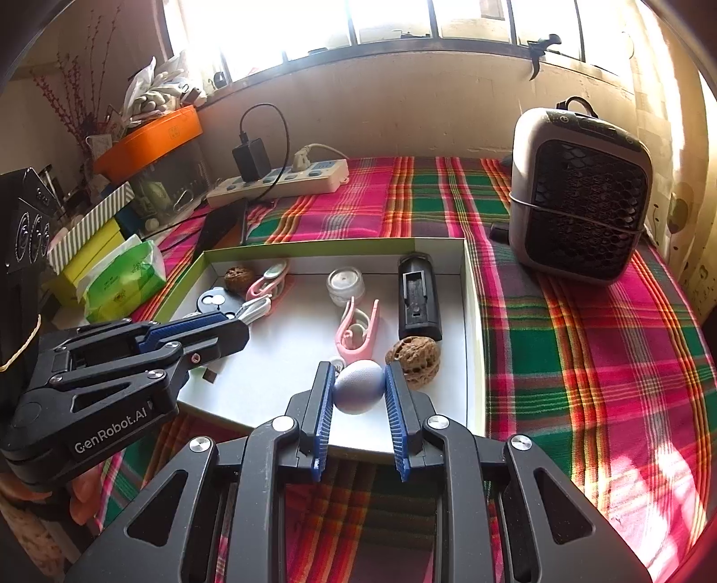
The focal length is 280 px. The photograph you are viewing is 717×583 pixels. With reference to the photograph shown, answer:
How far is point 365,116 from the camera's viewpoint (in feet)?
1.364

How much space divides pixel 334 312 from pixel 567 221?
186 mm

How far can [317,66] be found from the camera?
1.170 feet

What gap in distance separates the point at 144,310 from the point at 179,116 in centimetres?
40.4

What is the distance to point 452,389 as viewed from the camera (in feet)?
0.482

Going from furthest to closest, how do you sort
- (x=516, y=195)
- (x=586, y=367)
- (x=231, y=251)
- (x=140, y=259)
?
(x=140, y=259) → (x=231, y=251) → (x=516, y=195) → (x=586, y=367)

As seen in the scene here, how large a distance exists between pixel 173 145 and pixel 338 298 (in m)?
0.494

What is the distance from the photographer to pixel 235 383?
6.89 inches

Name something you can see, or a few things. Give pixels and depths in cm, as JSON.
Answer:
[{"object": "heater", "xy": [582, 197], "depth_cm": 13.0}, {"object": "pale egg", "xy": [358, 385], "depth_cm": 10.7}]

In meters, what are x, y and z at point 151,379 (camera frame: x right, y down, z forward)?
(-0.074, 0.028, 0.076)

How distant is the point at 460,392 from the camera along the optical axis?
0.144m

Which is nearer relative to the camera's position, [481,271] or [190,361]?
[190,361]

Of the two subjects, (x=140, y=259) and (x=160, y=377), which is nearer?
(x=160, y=377)

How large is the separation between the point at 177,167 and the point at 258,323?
1.599 ft

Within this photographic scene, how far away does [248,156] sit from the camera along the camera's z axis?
368 millimetres

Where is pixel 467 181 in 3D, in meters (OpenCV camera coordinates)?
(0.152, -0.164, 0.332)

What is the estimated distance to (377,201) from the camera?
0.321m

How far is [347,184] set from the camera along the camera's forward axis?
0.377m
